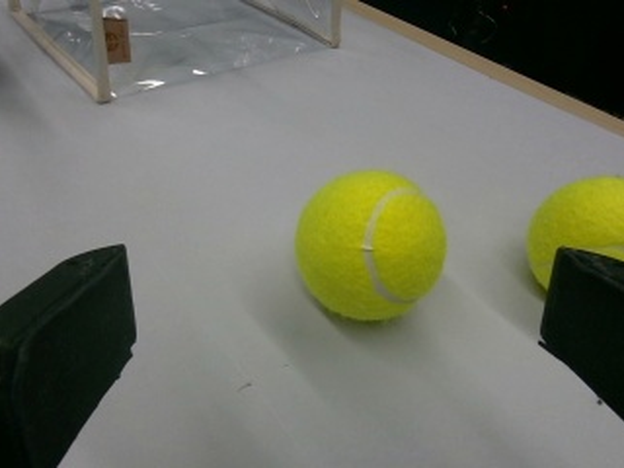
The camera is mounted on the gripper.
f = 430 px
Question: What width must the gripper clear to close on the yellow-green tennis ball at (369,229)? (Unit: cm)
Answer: Just about 6.1cm.

